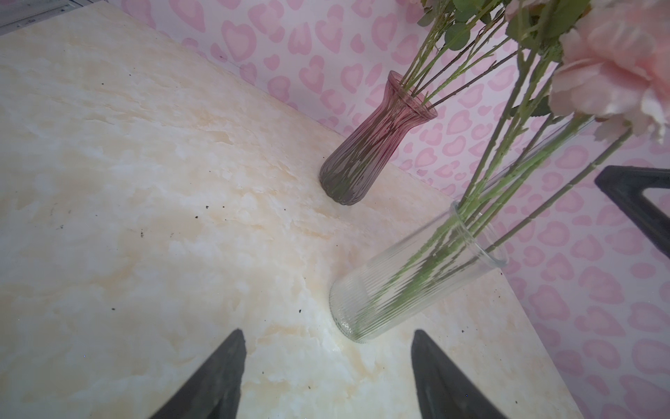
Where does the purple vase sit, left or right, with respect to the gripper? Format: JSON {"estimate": "right"}
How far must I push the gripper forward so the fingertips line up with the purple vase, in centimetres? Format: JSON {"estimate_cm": 33.0}
